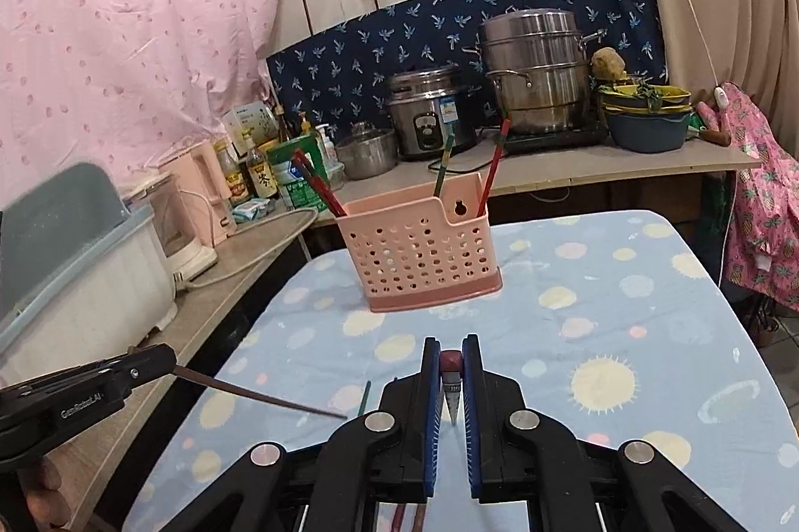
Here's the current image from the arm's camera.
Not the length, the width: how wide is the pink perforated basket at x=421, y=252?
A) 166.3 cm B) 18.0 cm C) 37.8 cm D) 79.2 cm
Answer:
B)
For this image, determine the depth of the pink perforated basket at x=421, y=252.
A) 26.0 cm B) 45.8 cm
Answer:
B)
